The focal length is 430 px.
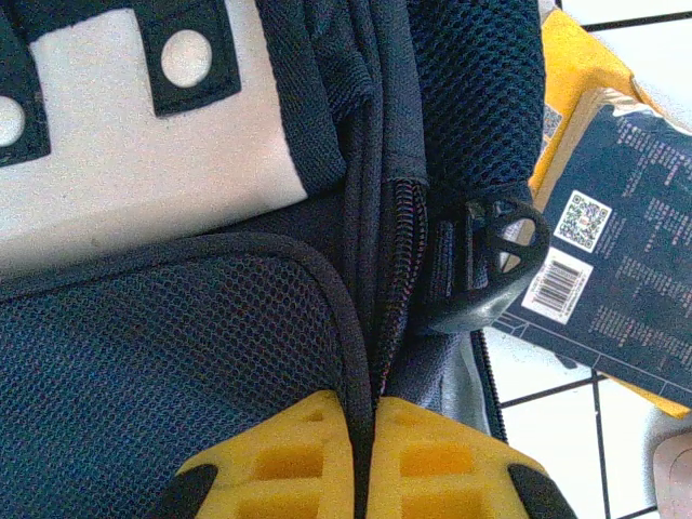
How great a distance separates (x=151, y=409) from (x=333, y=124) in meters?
0.086

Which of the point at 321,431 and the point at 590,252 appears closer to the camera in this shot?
the point at 321,431

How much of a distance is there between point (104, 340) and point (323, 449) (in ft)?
0.238

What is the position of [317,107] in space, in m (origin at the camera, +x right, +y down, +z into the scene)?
(-0.007, -0.038, 0.106)

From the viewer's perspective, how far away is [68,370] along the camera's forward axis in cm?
11.2

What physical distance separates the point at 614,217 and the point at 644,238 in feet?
0.072

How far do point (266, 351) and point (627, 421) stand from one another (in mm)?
264

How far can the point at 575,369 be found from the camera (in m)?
0.253

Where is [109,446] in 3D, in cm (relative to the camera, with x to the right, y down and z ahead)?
(-6.2, 4.9, 11.3)

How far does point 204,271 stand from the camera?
4.15 inches

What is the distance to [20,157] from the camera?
4.41 inches

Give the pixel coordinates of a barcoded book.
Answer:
(616, 261)

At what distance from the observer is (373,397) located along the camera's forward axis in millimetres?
88

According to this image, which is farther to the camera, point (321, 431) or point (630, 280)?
point (630, 280)

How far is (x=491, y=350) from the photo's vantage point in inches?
9.45

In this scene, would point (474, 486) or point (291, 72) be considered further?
point (291, 72)

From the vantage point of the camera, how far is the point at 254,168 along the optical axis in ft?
0.356

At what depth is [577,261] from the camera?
8.48 inches
